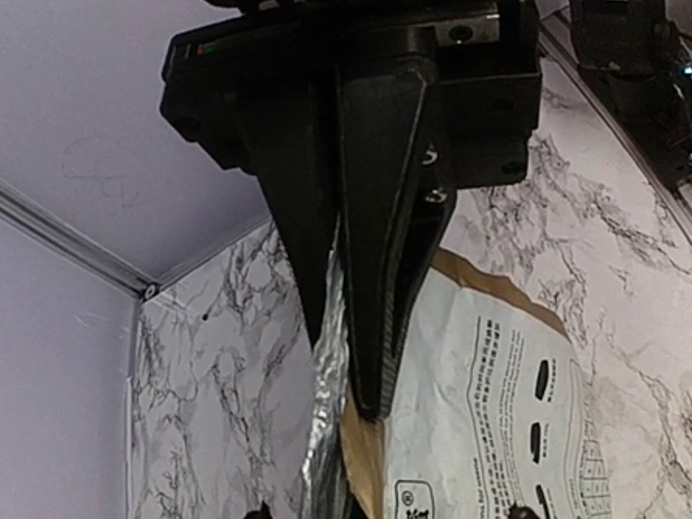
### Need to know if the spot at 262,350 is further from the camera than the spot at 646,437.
yes

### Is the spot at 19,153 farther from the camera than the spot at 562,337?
yes

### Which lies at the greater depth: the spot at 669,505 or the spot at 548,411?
the spot at 669,505

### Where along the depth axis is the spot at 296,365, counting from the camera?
55.4 cm

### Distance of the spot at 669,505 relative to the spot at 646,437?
5.5 cm

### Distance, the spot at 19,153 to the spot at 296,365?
49.2 cm

